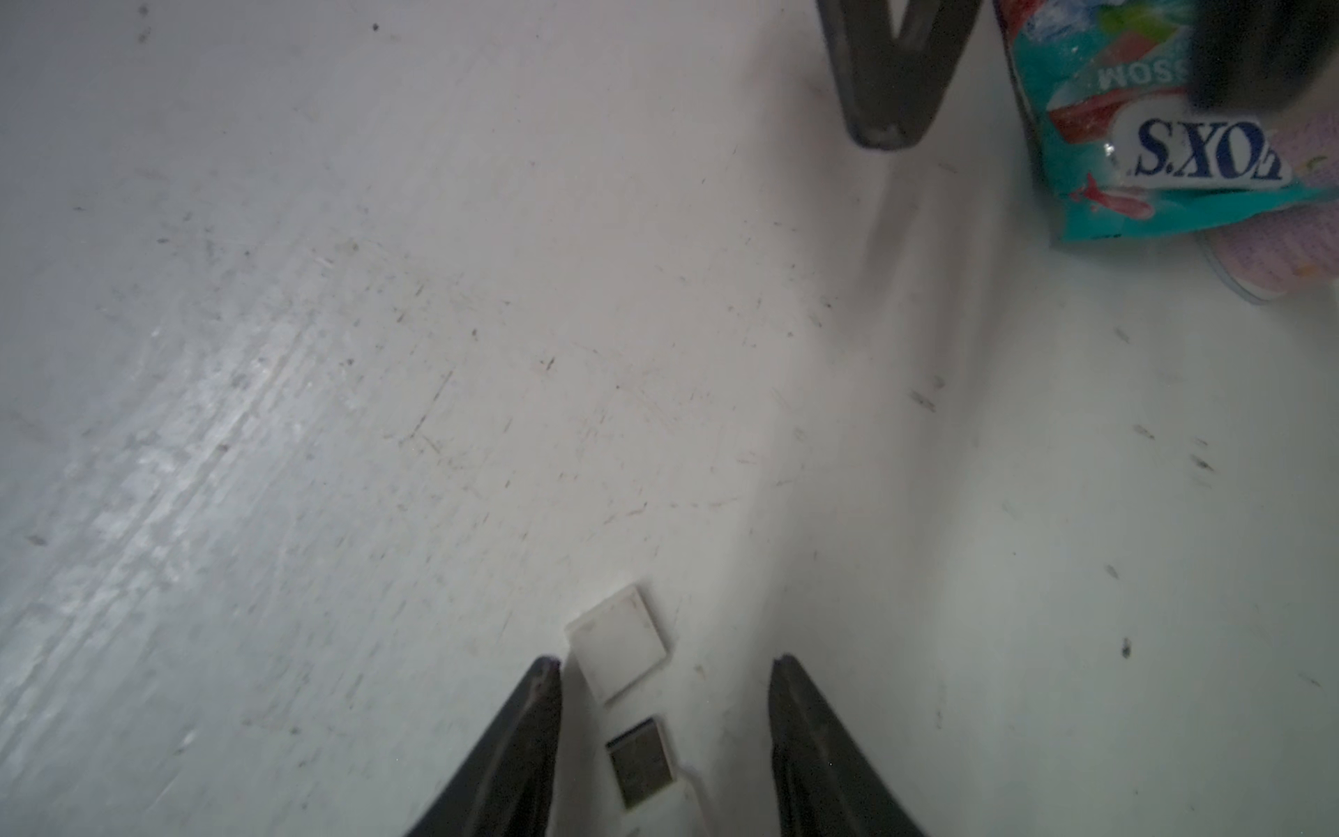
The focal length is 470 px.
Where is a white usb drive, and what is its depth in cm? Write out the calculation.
Pixel: (643, 765)
Endpoints: (621, 794), (688, 774)
Apparent size = √((688 − 621)² + (794 − 774)²) = 70 px
Actual size ≈ 1.5 cm
Depth = focal length × actual size / apparent size = 470 × 1.5 / 70 = 10.1 cm
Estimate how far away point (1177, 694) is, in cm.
16.6
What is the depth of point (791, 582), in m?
0.127
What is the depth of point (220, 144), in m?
0.104
